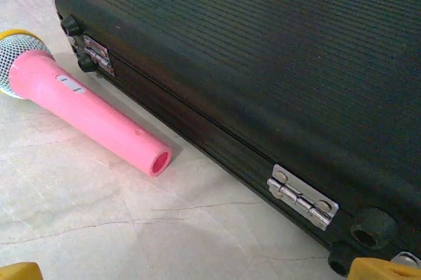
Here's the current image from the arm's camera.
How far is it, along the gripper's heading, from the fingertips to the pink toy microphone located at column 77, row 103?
0.13 metres ahead.
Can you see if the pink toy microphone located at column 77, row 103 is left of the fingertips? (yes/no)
yes
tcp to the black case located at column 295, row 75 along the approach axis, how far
It's 0.07 metres.
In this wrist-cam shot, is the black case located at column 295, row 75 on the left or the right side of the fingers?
Right, that's it.
